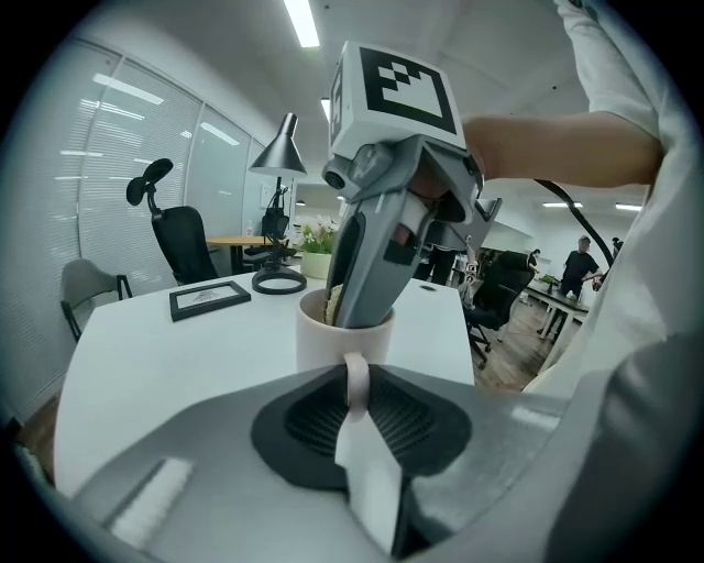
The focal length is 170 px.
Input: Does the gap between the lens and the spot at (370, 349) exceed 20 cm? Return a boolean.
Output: False
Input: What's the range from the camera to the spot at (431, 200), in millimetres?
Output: Roughly 92 mm
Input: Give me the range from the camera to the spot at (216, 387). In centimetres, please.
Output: Roughly 11.9 cm
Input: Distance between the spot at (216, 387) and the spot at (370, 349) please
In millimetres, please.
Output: Roughly 156 mm
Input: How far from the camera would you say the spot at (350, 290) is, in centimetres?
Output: Roughly 10.1 cm
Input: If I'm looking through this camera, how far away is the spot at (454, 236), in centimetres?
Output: Roughly 11.6 cm
